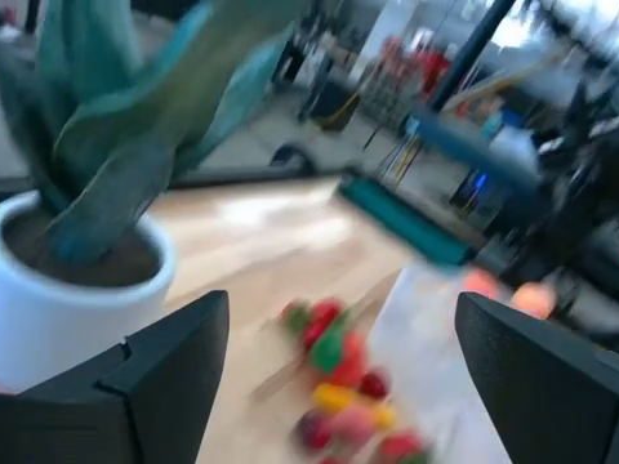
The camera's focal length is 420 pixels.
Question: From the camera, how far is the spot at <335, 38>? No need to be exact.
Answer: Estimated at 440 cm.

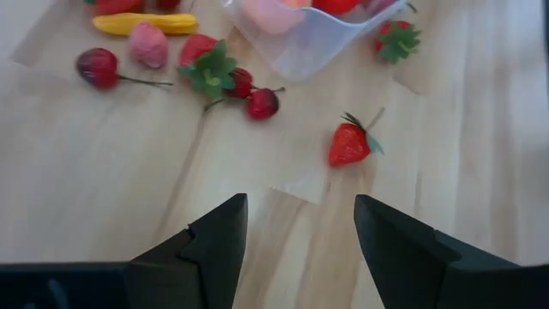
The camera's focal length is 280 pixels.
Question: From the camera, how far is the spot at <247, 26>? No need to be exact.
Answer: Estimated at 22 cm.

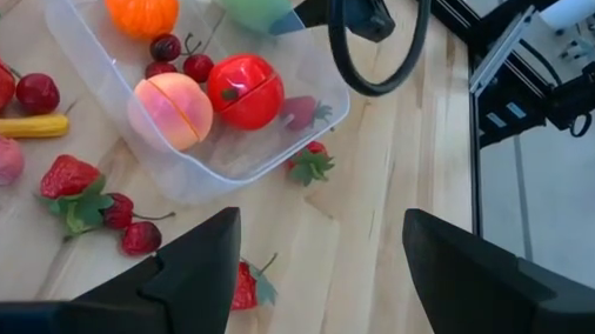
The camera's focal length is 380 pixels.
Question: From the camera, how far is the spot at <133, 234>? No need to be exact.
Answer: Estimated at 23 cm.

